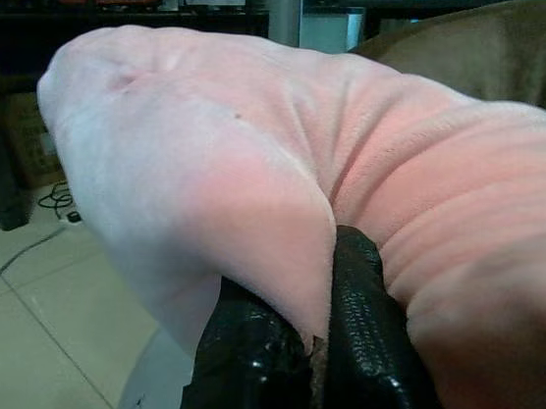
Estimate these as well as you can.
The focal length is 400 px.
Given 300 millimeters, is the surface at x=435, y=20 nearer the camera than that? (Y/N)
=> N
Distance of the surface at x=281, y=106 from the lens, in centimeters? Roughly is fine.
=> 11
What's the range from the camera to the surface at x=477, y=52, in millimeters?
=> 581
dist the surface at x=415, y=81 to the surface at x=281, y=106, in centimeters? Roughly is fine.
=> 5
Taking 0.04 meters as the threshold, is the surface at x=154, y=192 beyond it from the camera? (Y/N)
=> Y
